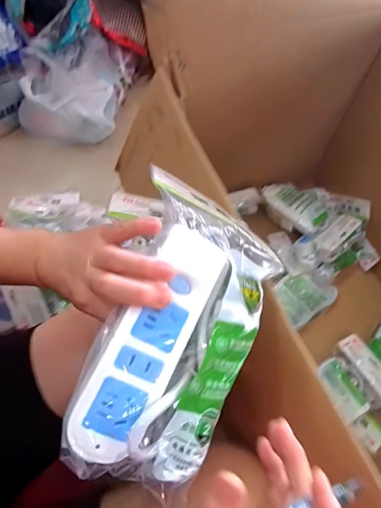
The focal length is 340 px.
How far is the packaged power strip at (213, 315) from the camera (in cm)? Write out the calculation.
Edge pixels: (185, 182), (81, 478)
Actual size ≈ 25.5 cm
Apparent size = √((185 - 81)² + (478 - 182)²) = 314 px
Depth = focal length · actual size / apparent size = 340 · 25.5 / 314 = 27.6 cm
